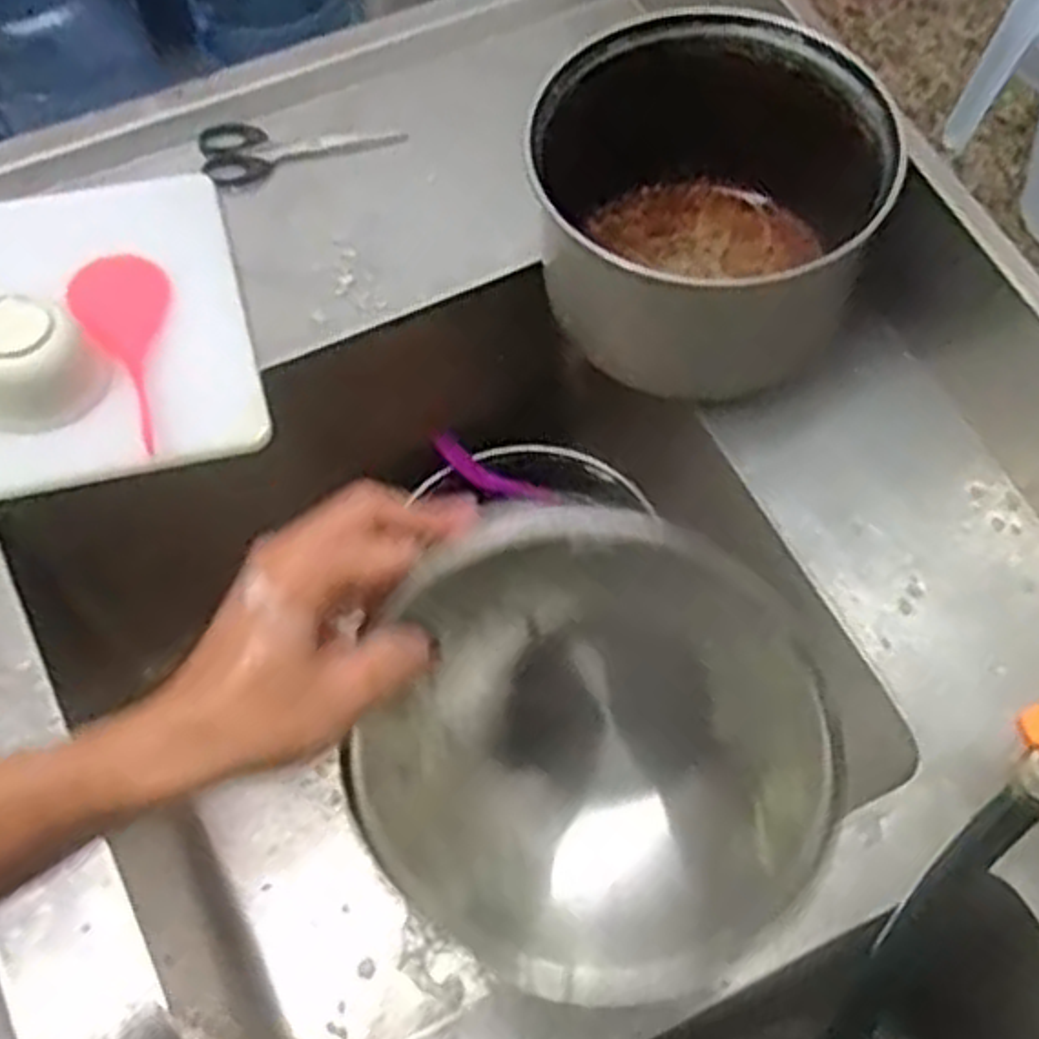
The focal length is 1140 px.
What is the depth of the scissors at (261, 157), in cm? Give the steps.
Edge pixels: (196, 142), (403, 142)
Physical span across the line of sight ≈ 15.9 cm
Apparent span = 403 − 196 = 207 px
Distance from the camera = focal length × physical span ÷ apparent span = 1140 × 15.9 ÷ 207 = 87.6 cm
